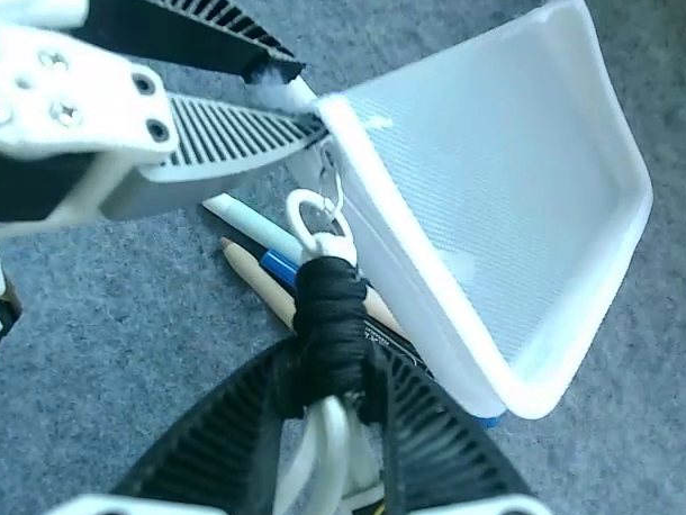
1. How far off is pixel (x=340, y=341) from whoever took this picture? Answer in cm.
11.4
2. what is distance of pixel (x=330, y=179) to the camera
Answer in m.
0.157
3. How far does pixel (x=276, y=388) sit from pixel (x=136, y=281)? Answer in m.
0.154
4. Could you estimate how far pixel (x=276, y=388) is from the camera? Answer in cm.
10.8
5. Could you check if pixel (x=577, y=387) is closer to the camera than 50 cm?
yes
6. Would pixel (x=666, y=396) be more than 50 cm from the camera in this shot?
no
